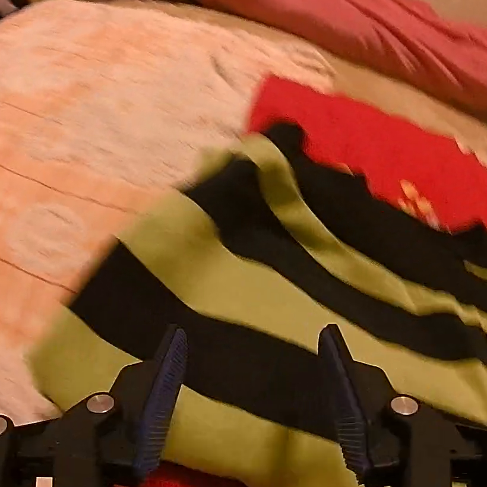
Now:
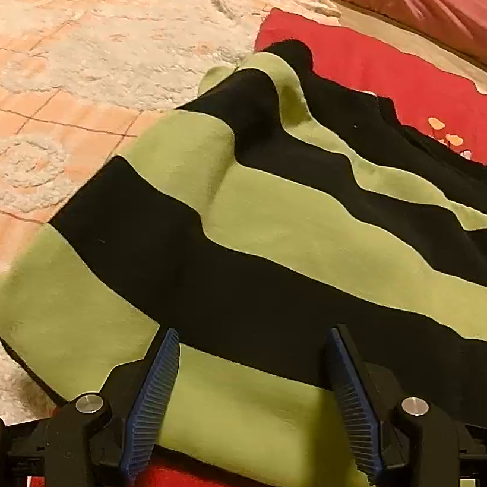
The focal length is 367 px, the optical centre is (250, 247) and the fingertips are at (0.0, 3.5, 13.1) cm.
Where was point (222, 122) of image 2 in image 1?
[210, 211]
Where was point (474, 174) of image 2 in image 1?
[439, 242]
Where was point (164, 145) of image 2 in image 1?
[160, 232]
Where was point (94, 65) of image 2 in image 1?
[106, 136]
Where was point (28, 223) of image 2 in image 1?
[56, 287]
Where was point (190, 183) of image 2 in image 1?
[182, 268]
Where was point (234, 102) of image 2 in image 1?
[223, 191]
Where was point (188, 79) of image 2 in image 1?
[188, 156]
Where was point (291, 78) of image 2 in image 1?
[277, 161]
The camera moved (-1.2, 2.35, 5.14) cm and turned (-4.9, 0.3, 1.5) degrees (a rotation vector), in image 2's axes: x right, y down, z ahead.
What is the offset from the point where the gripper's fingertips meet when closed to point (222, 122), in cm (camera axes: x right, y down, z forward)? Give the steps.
Match in image 1: (210, 211)
Lens distortion: too large to triangulate
Estimated depth ≈ 15.4 cm
Right of the camera ≈ -1.2 cm
Down from the camera ≈ -5.5 cm
Offset = (right, down, depth) - fingertips = (-1.2, -5.5, 15.4) - (0.0, 3.5, 13.1) = (-1.2, -9.0, 2.3) cm
Would closing now pinch that exact spot? no
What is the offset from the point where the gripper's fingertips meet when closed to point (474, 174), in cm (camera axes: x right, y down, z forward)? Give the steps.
Match in image 1: (439, 242)
Lens distortion: too large to triangulate
Estimated depth ≈ 25.6 cm
Right of the camera ≈ 18.4 cm
Down from the camera ≈ -6.0 cm
Offset = (right, down, depth) - fingertips = (18.4, -6.0, 25.6) - (0.0, 3.5, 13.1) = (18.4, -9.5, 12.5) cm
Would closing now pinch that exact spot? no
